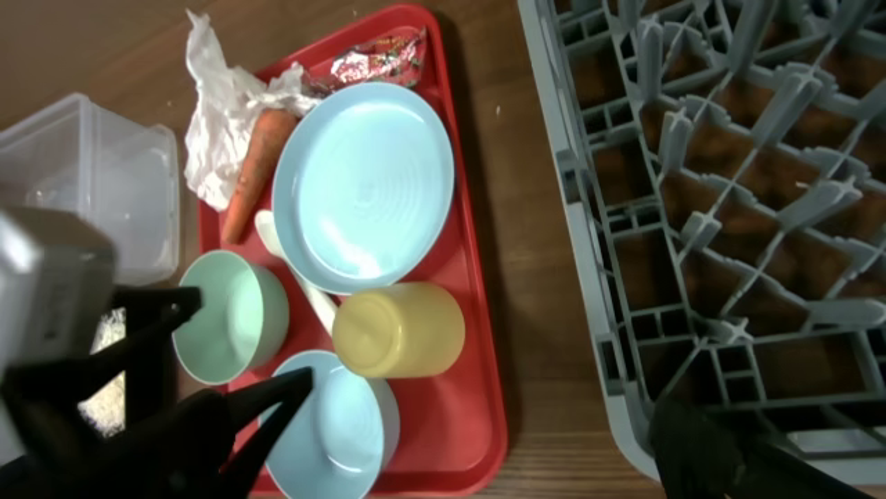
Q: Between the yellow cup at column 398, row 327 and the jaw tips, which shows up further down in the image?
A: the jaw tips
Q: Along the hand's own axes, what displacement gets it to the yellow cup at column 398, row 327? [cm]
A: 2.6 cm to the left, 9.0 cm down and 16.3 cm forward
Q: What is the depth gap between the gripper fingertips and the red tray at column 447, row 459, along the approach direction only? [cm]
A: 17.3 cm
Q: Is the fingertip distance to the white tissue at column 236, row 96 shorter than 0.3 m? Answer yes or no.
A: no
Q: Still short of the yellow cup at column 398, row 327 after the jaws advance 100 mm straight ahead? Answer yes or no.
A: yes
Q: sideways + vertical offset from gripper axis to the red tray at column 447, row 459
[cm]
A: 0.6 cm to the right and 21.8 cm down
